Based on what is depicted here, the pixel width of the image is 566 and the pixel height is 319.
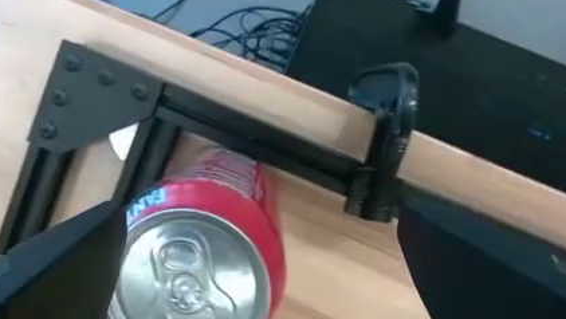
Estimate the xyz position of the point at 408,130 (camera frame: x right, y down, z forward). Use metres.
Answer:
(0.060, -0.014, 0.218)

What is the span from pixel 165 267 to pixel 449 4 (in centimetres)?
55.2

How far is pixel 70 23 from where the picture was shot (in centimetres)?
23.7

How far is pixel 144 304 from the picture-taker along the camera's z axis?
0.451 feet

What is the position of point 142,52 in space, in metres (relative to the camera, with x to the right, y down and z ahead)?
(-0.081, -0.062, 0.241)

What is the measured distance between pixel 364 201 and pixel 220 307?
0.114 meters

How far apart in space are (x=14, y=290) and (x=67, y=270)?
1.4cm

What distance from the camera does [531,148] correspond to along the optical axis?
63.1 centimetres

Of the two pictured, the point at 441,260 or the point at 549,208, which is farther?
the point at 549,208

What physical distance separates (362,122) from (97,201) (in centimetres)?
16.4

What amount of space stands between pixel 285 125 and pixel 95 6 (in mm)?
129

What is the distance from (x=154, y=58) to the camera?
24.2cm

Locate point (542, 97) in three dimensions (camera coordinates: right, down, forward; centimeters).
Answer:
(34.5, -8.5, 62.4)

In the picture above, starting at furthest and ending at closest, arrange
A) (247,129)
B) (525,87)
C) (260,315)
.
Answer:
(525,87)
(247,129)
(260,315)

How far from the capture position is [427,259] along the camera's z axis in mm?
100

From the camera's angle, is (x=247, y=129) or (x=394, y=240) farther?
(x=394, y=240)

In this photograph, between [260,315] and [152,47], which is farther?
[152,47]

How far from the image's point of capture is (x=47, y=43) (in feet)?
0.781

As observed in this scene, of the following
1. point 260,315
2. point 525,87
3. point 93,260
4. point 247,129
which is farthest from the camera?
point 525,87

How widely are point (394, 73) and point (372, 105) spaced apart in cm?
2.6

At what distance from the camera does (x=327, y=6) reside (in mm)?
595

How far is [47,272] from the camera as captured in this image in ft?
0.213

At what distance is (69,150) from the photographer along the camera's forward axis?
230 millimetres
